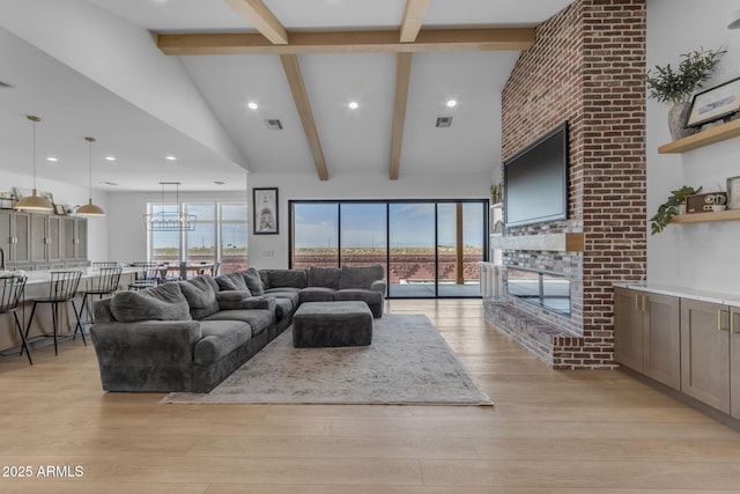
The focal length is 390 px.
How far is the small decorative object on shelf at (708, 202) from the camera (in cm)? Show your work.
Endpoints: (685, 204), (727, 200)
Real span ≈ 32.3 cm
Span in the image = sqrt((727 - 685)^2 + (204 - 200)^2) = 42 px
Depth = focal length * real span / span in the image = 390 * 32.3 / 42 = 299.9 cm
